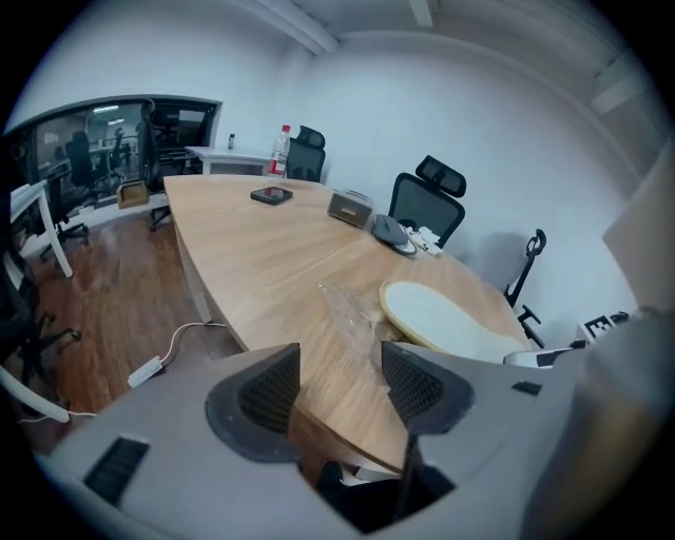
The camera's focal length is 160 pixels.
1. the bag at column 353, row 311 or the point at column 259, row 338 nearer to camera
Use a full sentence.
Weighing the bag at column 353, row 311 against the point at column 259, row 338 for camera distance, the nearer is the point at column 259, row 338.
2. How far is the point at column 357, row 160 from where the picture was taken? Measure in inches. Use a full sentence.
The point at column 357, row 160 has a depth from the camera of 58 in.
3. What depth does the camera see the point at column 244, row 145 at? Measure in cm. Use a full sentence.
Measured from the camera, the point at column 244, row 145 is 172 cm away.
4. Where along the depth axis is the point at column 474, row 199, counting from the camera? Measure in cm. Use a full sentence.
The camera is separated from the point at column 474, row 199 by 107 cm.
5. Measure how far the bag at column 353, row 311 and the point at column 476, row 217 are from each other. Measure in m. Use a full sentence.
distance from the bag at column 353, row 311 to the point at column 476, row 217 is roughly 1.57 m
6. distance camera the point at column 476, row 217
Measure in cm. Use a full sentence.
From the lens, the point at column 476, row 217 is about 111 cm away.
